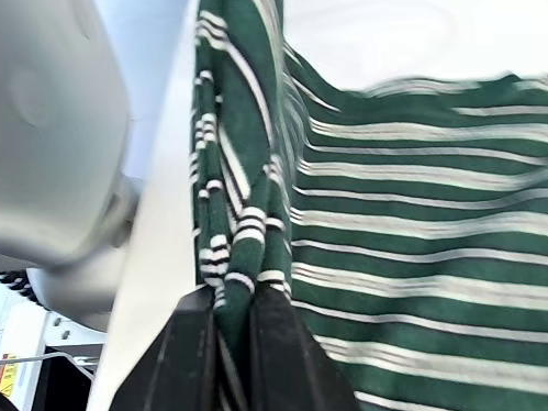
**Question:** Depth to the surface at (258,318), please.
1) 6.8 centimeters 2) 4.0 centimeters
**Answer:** 1)

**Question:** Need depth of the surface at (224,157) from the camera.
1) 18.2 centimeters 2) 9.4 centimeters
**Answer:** 2)

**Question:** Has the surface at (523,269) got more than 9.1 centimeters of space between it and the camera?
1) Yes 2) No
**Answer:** 1)

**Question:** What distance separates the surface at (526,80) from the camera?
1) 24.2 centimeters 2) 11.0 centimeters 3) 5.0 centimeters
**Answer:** 1)

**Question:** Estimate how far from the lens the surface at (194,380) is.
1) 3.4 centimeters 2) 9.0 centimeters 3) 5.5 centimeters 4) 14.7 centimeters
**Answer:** 3)

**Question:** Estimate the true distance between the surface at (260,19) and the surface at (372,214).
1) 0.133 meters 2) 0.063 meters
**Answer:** 1)

